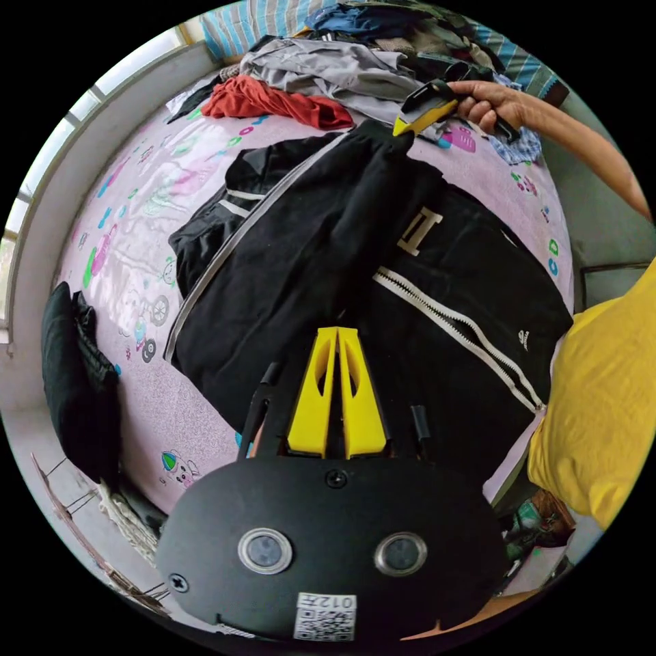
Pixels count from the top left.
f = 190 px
The spot at pixel column 453, row 428 has a depth from the camera of 23.4cm.
Taking depth into account, the spot at pixel column 214, row 429 and the spot at pixel column 367, row 325 are 29.3cm apart.
Measured point to point, the spot at pixel column 453, row 428 and the spot at pixel column 468, row 210 are 35.1cm apart.
The straight-line distance between the spot at pixel column 471, row 358 and the spot at pixel column 334, row 252 is 22.8cm.
Comparing how far the spot at pixel column 471, row 358 and the spot at pixel column 171, row 301 are from the camera, the nearer is the spot at pixel column 471, row 358.
In camera coordinates, the spot at pixel column 214, row 429 has a depth of 26.1cm.
From the look of it, the spot at pixel column 334, row 252 is 20.8cm from the camera.
